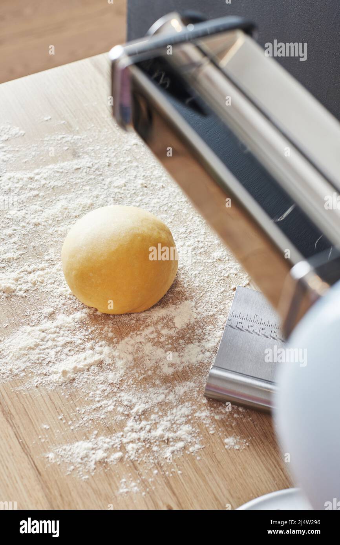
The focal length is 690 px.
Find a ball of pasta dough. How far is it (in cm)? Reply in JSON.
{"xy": [119, 259], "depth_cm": 64.2}
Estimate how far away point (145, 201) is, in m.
0.77
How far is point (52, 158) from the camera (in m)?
0.80
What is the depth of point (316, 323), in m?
0.36
